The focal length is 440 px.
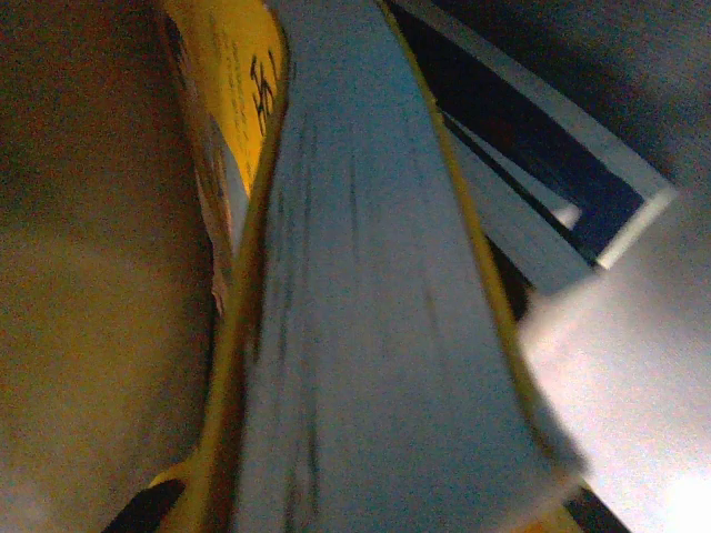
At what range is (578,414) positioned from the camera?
13.7 centimetres

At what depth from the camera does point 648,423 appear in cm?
11.8

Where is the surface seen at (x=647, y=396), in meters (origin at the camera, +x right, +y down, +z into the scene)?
(0.078, 0.034, 0.115)

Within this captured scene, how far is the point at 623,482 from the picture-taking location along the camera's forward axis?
0.131 metres

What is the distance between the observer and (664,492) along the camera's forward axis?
120 millimetres

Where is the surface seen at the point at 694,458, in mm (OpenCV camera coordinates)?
(86, 48, 110)

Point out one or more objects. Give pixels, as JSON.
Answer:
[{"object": "yellow-covered book", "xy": [378, 332]}]

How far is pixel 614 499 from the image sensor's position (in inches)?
5.35

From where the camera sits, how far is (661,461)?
0.387ft

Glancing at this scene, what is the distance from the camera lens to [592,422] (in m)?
0.133

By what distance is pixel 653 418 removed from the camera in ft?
0.380
